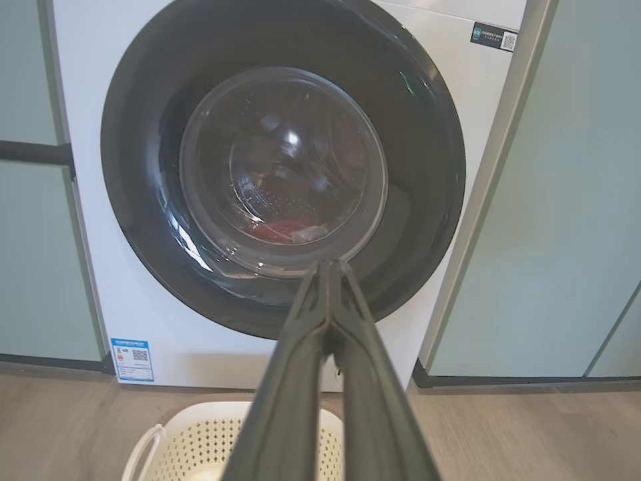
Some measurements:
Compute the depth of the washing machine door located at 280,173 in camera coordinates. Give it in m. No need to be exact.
0.53 m

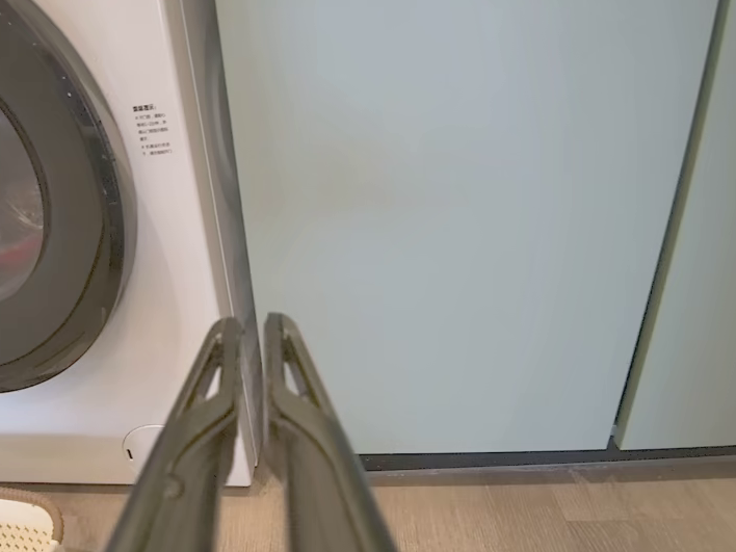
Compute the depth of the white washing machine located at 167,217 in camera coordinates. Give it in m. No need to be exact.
0.50 m

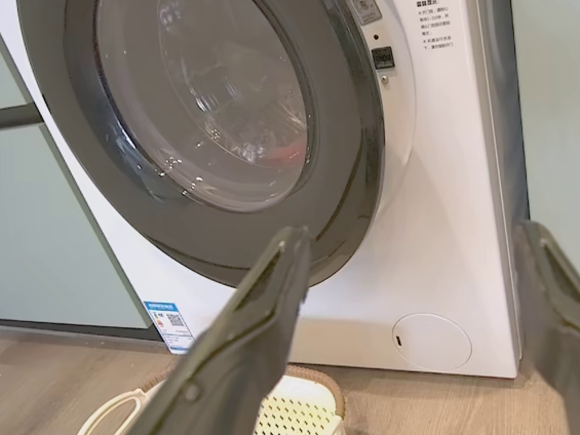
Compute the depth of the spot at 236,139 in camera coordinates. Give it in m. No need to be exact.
0.68 m

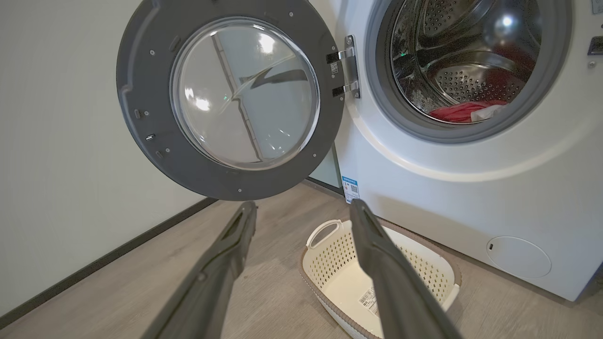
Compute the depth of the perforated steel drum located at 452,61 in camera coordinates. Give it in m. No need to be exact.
0.66 m

